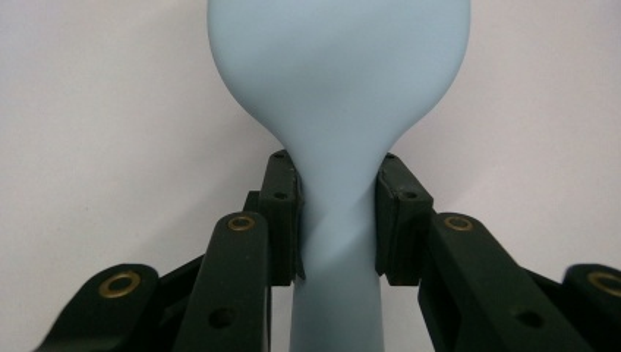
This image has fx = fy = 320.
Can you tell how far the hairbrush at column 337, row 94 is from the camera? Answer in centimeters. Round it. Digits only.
8

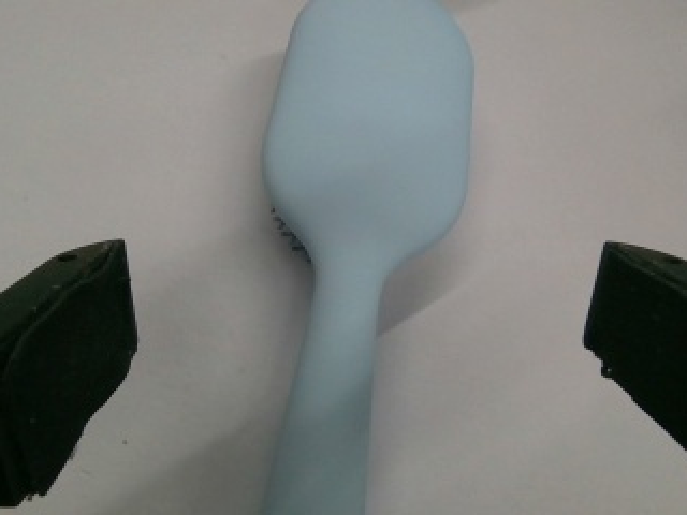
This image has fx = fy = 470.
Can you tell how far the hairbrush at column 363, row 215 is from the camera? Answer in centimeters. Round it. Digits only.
15

